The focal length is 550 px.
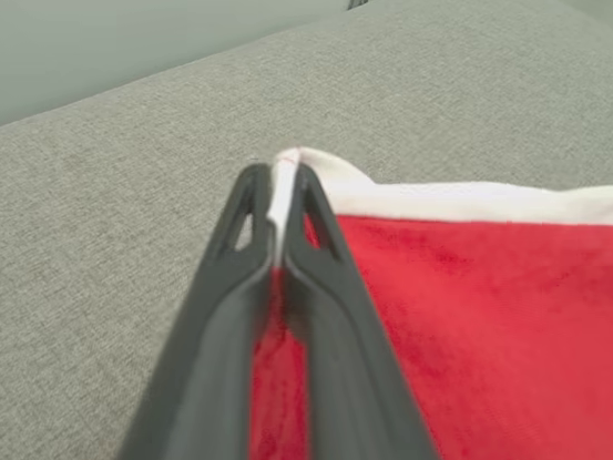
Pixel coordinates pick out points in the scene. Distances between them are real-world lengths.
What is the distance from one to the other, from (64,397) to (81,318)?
0.03m

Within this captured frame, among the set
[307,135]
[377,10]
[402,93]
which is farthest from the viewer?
[377,10]

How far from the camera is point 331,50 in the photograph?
0.33m

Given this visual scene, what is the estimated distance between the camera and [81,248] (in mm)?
188

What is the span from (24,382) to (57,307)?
26mm

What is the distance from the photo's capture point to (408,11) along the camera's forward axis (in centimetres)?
40.7

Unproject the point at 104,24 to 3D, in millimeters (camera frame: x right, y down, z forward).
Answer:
(-209, -211, 523)

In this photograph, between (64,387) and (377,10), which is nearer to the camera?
(64,387)

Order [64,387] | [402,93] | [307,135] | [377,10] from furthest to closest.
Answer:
[377,10] → [402,93] → [307,135] → [64,387]

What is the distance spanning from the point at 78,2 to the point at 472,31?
36.1 cm

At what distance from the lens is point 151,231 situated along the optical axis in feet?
0.65

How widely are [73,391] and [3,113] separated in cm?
45.4

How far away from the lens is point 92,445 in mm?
147

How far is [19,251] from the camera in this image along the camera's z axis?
0.18 metres

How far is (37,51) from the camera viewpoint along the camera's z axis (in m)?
0.48

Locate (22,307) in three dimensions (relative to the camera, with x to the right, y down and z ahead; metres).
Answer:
(-0.089, 0.025, 0.168)

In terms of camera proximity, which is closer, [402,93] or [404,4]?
[402,93]

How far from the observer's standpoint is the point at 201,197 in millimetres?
217

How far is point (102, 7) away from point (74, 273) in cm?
42.2

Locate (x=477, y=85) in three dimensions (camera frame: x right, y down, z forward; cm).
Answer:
(10.7, -9.1, 34.1)

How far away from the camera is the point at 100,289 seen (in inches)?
7.02

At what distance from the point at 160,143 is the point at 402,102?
0.466 ft

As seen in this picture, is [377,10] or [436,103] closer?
[436,103]
